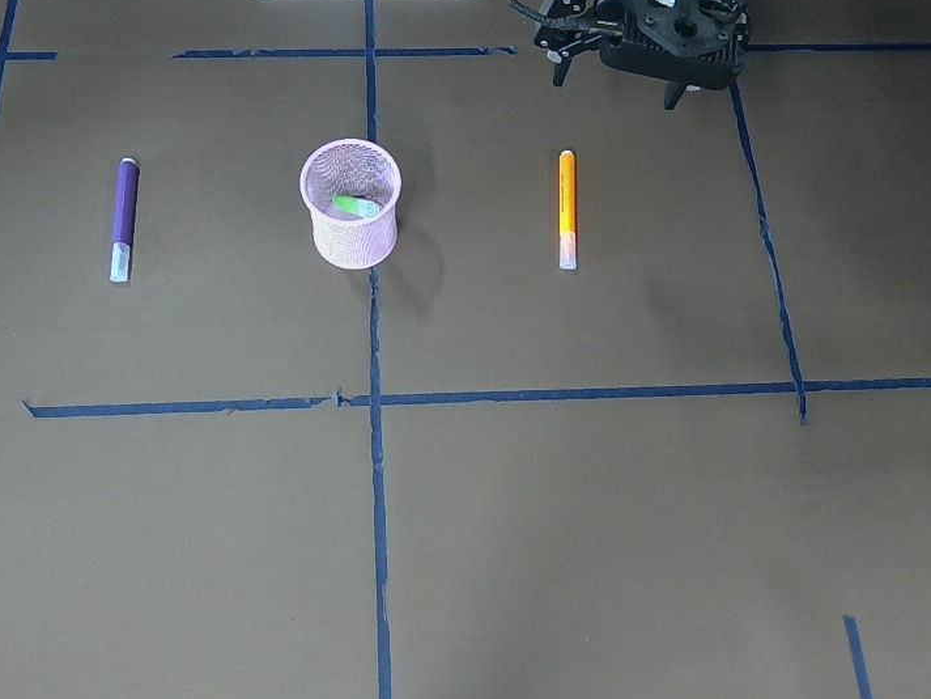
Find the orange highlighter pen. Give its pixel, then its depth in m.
(568, 161), 0.941 m
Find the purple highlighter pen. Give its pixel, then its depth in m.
(126, 211), 0.892 m
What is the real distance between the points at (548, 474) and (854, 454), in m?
0.286
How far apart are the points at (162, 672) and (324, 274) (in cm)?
37.6
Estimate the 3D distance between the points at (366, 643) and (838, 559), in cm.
41.7
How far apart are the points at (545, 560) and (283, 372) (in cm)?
29.1
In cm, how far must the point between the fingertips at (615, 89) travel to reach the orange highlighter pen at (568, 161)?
22.0
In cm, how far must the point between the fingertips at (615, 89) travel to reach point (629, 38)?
17.9
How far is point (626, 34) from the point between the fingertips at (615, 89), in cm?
18.0
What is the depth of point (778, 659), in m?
0.753
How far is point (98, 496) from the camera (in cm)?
78.6
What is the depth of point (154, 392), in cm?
82.6
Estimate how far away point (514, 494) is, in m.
0.805
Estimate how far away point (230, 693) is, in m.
0.731
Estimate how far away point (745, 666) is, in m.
0.753
